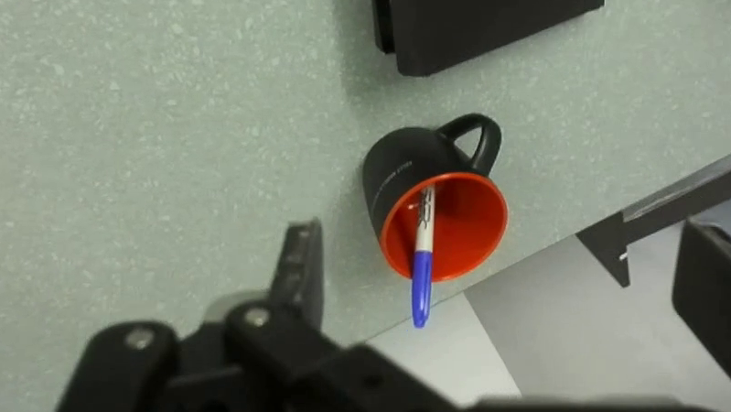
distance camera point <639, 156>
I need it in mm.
Depth: 576 millimetres.
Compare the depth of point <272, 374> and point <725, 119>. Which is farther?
Farther: point <725, 119>
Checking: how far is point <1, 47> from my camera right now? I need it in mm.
The camera is 394 millimetres from point <1, 47>.
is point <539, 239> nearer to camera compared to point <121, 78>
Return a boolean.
false
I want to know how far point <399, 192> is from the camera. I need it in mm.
430 millimetres from the camera.
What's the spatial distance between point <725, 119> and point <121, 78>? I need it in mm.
I'd say 492 millimetres.
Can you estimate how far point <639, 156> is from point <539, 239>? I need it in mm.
Estimated: 112 millimetres.
